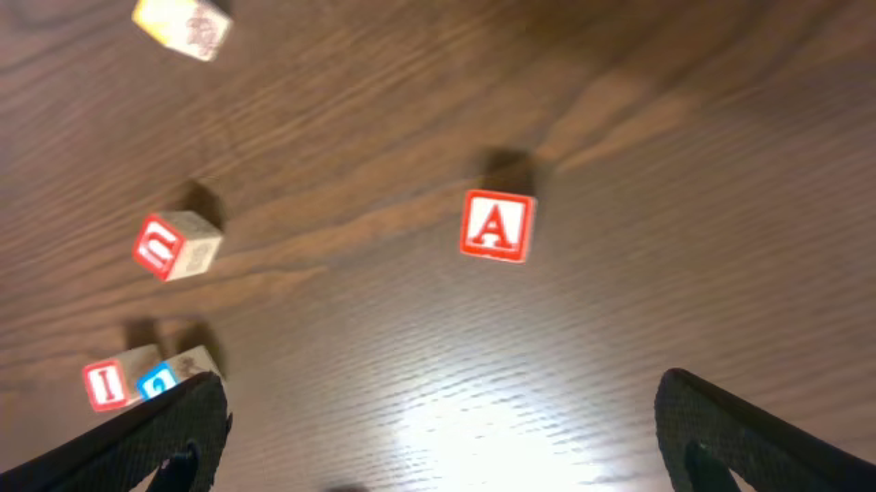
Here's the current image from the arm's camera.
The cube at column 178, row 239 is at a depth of 0.25 m.
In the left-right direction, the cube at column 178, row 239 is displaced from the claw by 0.15 m left.
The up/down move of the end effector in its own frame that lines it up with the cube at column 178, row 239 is 0.03 m down.
